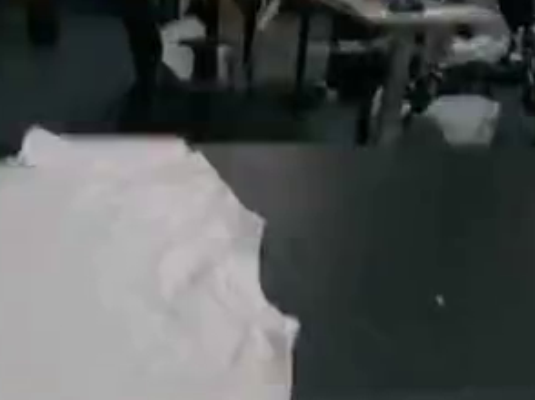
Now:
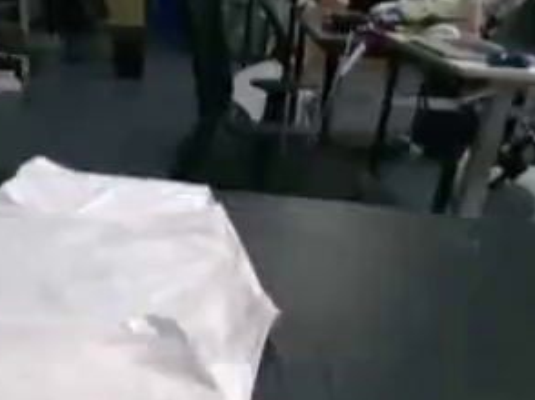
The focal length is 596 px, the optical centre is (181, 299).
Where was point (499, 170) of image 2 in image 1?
[408, 104]
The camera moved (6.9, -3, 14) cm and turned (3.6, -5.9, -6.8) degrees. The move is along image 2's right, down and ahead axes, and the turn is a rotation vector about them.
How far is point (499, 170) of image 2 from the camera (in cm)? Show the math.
Same point in image 1: (408, 104)
Lens distortion: small
Corrected for the turn = (408, 104) rotated by (-3.6, 5.9, 6.8) degrees = (497, 169)
Parallax in x = 497 - 499 = -2 px, too small to triangulate
Depth by eye ~ 180.2 cm
